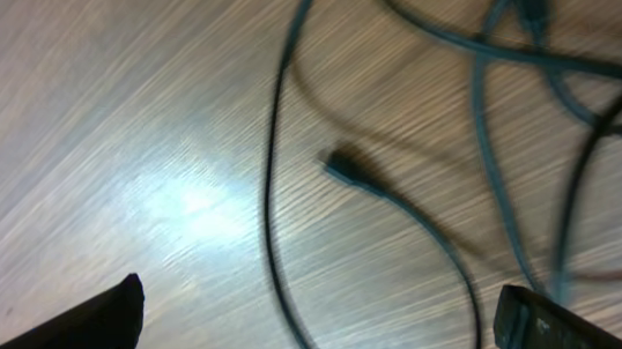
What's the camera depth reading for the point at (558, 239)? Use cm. 19.4
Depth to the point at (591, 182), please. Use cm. 18.3
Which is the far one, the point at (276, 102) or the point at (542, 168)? point at (276, 102)
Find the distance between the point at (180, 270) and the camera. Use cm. 29.0
